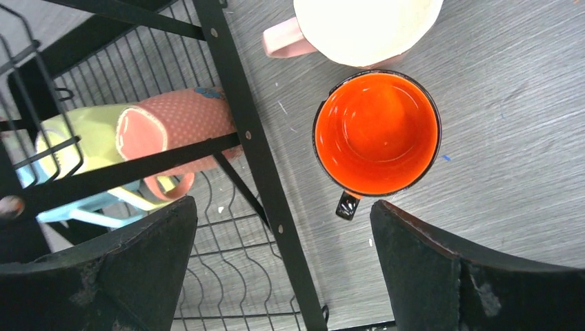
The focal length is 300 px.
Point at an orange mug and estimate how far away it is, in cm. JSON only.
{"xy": [377, 127], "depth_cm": 27.7}
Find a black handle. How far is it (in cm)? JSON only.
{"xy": [348, 203], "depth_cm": 23.5}
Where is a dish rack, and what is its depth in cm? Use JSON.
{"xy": [143, 51], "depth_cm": 34.7}
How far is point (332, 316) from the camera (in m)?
0.358
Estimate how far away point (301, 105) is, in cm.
30.8
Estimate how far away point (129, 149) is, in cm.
22.8
